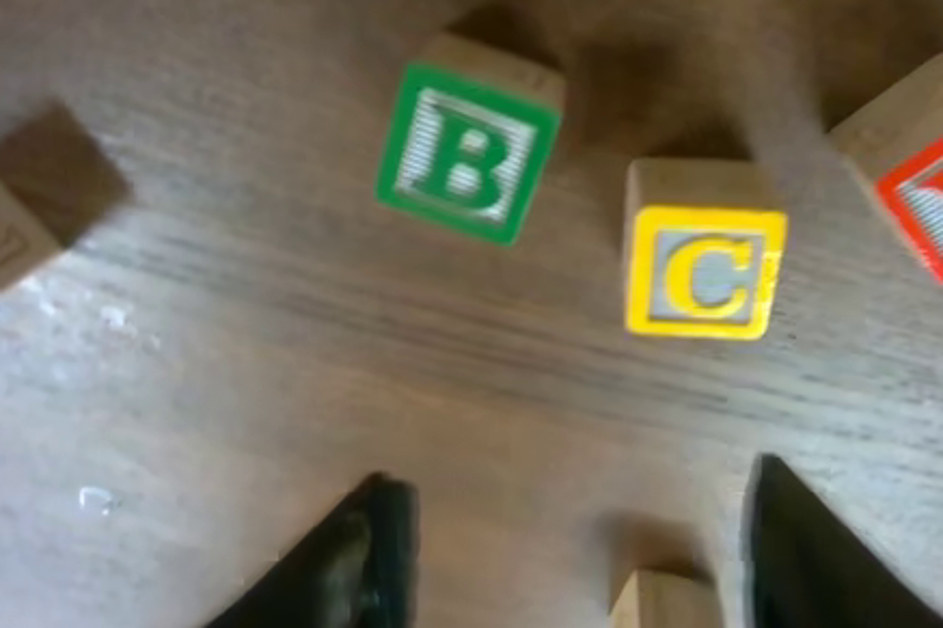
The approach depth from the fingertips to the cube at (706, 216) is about 0.058 m.
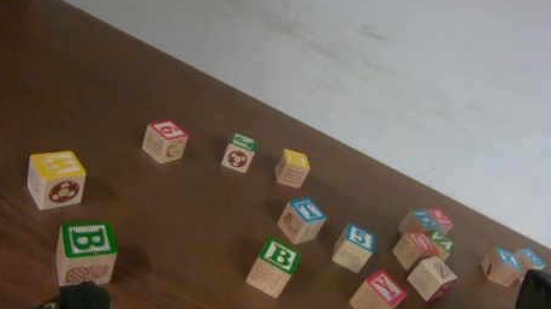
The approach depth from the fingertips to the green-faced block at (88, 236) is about 0.138 m.
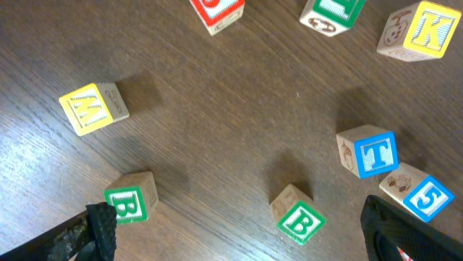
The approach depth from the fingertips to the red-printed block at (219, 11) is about 0.104 m.
